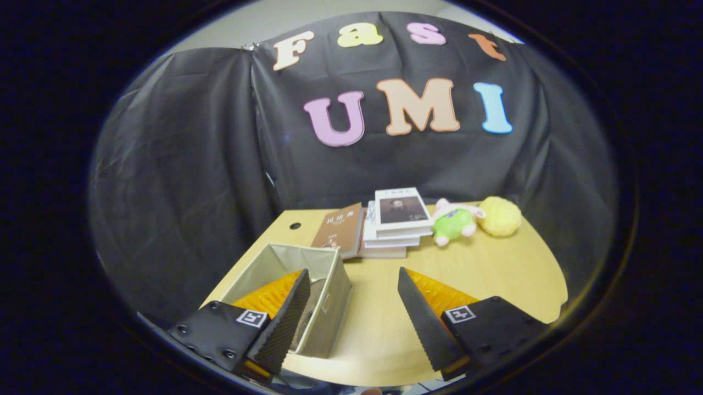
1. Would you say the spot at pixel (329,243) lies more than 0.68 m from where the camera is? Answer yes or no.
No.
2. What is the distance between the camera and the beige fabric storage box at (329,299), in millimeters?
Approximately 284 mm.
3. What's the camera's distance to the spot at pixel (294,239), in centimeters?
Approximately 70 cm.
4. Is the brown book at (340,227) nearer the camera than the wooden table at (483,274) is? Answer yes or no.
No.
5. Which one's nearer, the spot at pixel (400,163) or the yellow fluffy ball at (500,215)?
The yellow fluffy ball at (500,215).
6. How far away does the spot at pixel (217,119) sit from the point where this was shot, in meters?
Approximately 0.58 m.
